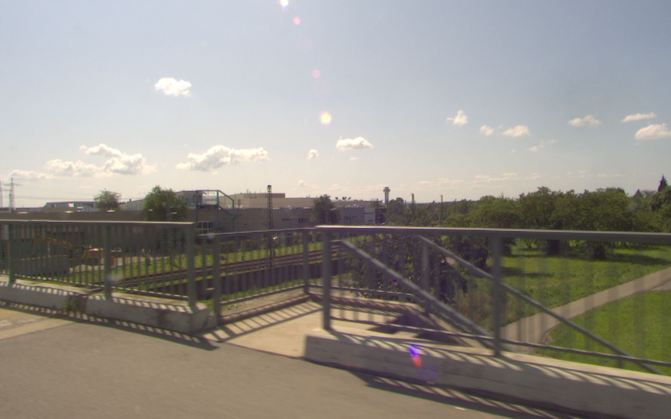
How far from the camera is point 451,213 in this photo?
68.1 metres

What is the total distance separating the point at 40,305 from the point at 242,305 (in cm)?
4114

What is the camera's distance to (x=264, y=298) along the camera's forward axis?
5057 cm

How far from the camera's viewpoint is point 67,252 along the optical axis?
6.82 meters

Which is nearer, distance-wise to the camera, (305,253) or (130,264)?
(130,264)

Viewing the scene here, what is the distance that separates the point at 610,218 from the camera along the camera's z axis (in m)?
74.0

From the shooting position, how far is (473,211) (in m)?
72.8

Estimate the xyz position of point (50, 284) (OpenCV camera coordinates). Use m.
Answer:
(-4.11, 1.04, 7.39)

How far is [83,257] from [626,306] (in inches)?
1815

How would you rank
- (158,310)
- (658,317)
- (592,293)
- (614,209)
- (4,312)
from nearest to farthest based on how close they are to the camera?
(4,312)
(658,317)
(158,310)
(592,293)
(614,209)

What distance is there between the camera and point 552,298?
151 ft

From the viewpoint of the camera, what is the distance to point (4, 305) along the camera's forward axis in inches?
278

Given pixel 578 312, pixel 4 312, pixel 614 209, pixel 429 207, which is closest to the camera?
pixel 4 312

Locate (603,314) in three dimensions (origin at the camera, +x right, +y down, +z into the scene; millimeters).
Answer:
(21787, 8180, 38924)

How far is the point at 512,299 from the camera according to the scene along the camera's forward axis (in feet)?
141

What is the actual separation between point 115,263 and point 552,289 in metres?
50.5

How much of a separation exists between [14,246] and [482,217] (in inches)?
2422

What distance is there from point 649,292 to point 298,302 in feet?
117

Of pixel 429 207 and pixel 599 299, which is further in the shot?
pixel 599 299

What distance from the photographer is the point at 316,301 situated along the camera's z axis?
4804 centimetres

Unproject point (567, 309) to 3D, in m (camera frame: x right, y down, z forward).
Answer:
(20.41, 8.48, 42.39)

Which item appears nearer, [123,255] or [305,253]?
[123,255]

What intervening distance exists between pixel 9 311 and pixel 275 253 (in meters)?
3.44
